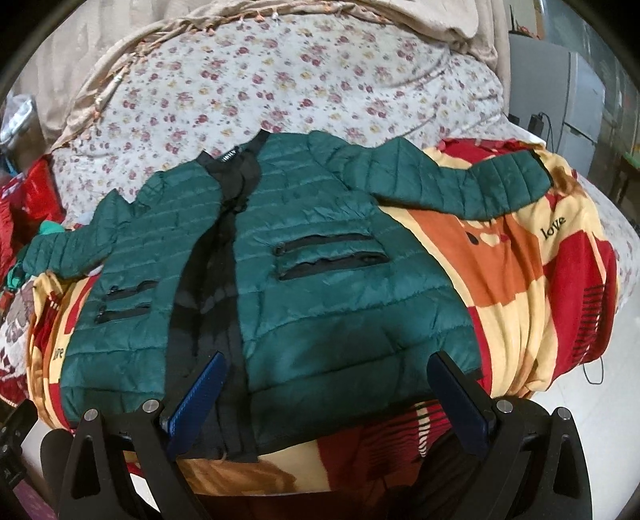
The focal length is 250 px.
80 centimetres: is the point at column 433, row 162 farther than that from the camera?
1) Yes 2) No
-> 2
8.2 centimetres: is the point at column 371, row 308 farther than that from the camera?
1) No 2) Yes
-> 2
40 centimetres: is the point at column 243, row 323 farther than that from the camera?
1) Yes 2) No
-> 2
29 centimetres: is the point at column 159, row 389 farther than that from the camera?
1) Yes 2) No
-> 2
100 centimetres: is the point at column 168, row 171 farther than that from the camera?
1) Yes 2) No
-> 2
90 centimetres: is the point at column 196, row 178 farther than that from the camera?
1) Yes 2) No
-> 2
